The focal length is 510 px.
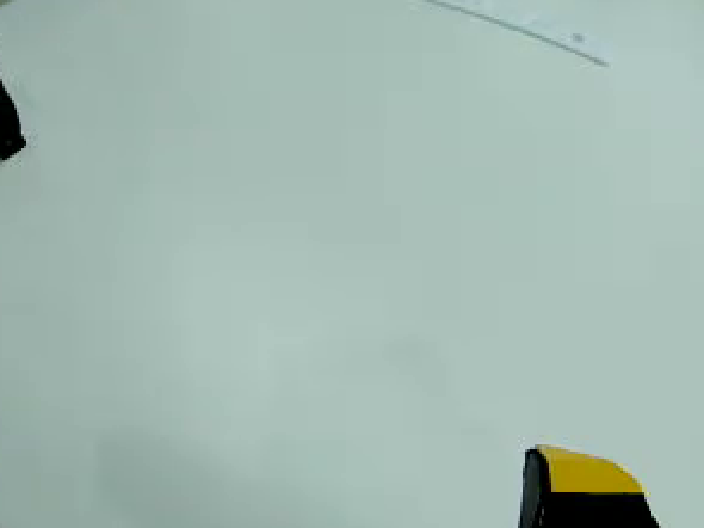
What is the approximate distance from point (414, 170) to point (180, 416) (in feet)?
0.638

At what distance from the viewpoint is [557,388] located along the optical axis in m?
0.225

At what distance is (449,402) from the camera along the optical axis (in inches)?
8.65

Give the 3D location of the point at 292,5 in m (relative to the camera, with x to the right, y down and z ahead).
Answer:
(-0.050, -0.249, 0.443)

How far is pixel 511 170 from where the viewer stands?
12.25 inches

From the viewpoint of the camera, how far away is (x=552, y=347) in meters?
0.238

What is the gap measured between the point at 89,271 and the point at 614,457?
284 mm

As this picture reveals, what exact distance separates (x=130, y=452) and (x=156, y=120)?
0.233 meters

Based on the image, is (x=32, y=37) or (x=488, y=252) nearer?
(x=488, y=252)

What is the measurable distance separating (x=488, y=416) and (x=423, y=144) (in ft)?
0.589

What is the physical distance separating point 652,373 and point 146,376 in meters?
0.253

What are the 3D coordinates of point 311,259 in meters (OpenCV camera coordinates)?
(-0.021, -0.002, 0.262)

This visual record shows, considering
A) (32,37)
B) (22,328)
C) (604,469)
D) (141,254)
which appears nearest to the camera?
(604,469)

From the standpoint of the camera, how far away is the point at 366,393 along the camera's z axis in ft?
0.724

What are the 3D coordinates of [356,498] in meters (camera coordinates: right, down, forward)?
(0.006, 0.095, 0.192)

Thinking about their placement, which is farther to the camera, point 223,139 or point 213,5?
point 213,5

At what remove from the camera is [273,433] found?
0.206 m

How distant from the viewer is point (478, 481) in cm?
19.8

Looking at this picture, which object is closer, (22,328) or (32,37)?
(22,328)

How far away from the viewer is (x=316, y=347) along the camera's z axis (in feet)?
0.761

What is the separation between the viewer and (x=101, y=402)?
204 millimetres

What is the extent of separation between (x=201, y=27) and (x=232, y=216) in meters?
0.244

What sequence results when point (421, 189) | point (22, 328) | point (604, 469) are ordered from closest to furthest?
point (604, 469) < point (22, 328) < point (421, 189)
